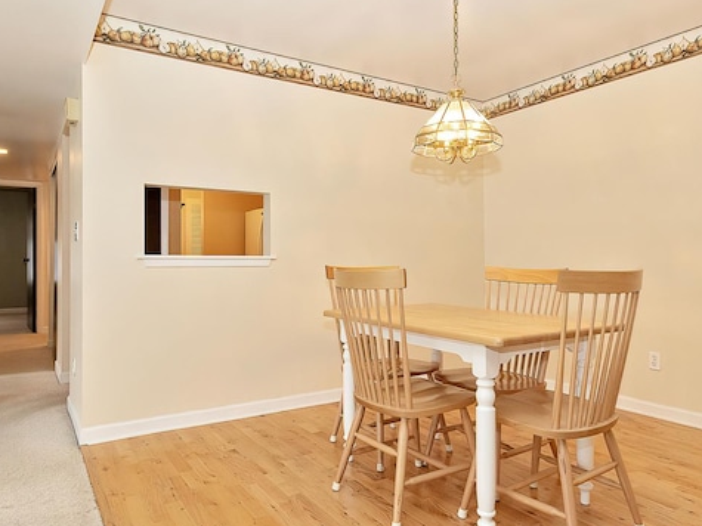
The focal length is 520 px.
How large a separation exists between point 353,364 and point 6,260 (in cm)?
998

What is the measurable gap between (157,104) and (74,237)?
963 millimetres

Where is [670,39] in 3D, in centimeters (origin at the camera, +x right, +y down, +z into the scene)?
(204, -143, 323)

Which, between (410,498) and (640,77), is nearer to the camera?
(410,498)

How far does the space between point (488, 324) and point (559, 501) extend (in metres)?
0.79

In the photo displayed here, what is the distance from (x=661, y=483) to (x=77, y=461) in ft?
9.21

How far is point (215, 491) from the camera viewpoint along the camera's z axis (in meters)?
2.33

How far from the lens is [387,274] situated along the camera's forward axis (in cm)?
197

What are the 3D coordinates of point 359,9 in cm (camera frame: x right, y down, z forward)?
(5, -143, 289)

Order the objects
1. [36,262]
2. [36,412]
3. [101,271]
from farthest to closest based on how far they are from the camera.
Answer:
1. [36,262]
2. [36,412]
3. [101,271]

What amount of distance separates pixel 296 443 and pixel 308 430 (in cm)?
23

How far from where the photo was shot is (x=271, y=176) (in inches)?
139

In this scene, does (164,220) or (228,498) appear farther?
(164,220)

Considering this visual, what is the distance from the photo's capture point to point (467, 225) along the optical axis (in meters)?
4.51

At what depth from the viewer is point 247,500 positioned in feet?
7.35

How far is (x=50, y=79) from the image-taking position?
311cm

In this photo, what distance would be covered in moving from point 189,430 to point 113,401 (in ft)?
1.54

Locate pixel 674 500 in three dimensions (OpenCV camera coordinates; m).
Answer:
(1.36, 0.99, 2.18)

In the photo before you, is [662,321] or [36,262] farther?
[36,262]

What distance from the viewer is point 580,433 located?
1.75 meters

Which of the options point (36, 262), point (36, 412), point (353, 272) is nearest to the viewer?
point (353, 272)

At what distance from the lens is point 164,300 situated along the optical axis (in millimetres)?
3172

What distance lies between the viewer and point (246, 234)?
549 centimetres
